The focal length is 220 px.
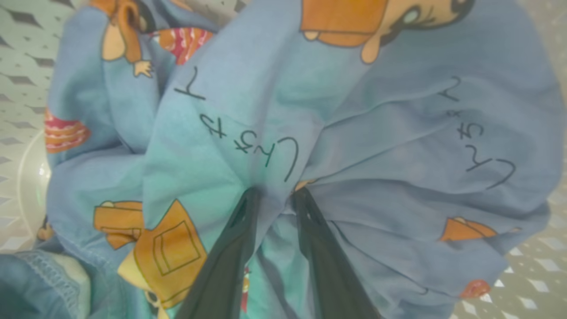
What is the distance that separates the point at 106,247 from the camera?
0.09 meters

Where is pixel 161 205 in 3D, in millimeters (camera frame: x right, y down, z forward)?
(-50, 21, 87)

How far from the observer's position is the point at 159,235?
0.286 ft

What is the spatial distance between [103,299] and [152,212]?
49mm

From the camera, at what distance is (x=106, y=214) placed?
3.47 inches

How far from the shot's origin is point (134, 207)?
8.9 cm

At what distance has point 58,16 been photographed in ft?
0.26

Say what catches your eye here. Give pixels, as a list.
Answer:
- light blue clothes [376,132]

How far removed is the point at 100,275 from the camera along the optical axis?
94 mm

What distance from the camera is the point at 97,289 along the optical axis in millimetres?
93

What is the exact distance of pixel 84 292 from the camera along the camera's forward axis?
0.294 feet

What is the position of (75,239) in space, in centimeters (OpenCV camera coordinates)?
(-8.7, 3.6, 8.6)
